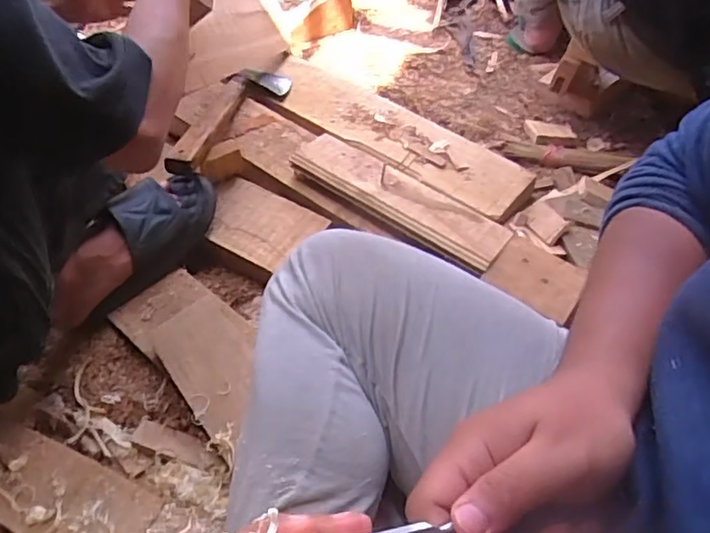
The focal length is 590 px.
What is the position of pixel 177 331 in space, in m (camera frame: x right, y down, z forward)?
(-0.219, 0.080, 0.725)

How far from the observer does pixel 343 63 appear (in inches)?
43.67

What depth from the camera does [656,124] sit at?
0.96 m

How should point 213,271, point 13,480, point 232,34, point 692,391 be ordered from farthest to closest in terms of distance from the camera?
1. point 232,34
2. point 213,271
3. point 13,480
4. point 692,391

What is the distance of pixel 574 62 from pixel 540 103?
8.9 centimetres

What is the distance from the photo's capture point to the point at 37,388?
0.78 m

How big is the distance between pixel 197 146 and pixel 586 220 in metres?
0.55

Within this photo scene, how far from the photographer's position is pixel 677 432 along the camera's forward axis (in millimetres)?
316

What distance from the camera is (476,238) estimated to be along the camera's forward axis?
756 mm

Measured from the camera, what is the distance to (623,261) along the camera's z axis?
40.2 cm

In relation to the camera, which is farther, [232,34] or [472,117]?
[472,117]

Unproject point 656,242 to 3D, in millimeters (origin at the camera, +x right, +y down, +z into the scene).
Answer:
(203, -16, 398)

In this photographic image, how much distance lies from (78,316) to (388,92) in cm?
62.9

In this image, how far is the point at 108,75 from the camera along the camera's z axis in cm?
46.8

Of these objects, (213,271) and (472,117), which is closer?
(213,271)

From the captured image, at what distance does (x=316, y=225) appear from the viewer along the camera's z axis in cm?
83.8

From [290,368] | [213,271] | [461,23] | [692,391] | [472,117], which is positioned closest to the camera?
[692,391]

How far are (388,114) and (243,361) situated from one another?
0.50 meters

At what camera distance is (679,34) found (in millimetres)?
721

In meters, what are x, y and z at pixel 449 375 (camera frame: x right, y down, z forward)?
(0.087, 0.101, 0.545)

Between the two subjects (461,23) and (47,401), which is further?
(461,23)

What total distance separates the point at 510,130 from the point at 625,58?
0.21m

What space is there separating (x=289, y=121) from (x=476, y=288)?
48.6 centimetres
